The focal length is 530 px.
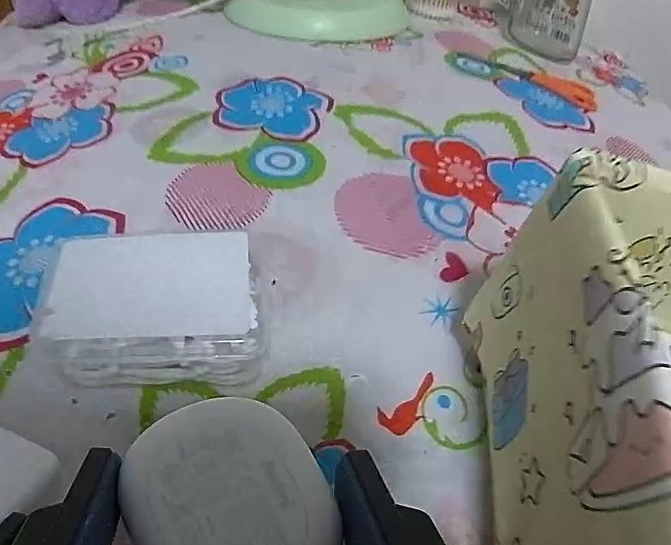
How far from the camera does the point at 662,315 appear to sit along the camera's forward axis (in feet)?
0.595

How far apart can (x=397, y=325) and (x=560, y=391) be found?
0.316 ft

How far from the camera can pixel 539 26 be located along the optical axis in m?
0.442

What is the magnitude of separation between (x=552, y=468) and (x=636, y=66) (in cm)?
69.7

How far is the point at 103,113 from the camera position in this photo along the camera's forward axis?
31.6 cm

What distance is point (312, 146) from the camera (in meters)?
0.303

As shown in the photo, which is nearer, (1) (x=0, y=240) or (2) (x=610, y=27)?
(1) (x=0, y=240)

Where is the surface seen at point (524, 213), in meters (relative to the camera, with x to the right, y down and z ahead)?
(0.108, -0.035, 0.283)

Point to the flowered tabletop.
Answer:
(234, 155)

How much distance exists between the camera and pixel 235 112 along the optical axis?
32.2 centimetres

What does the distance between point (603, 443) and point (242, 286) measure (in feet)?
0.427

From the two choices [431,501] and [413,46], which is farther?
[413,46]

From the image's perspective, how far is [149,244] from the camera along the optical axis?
19.6cm

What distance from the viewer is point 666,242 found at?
0.157m

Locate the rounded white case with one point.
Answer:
(228, 521)

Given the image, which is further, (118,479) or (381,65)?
(381,65)

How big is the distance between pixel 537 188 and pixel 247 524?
26.9cm

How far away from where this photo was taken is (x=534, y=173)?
31.3cm

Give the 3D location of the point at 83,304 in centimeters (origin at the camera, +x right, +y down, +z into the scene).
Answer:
(-9.0, 1.0, 17.3)

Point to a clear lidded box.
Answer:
[153, 314]
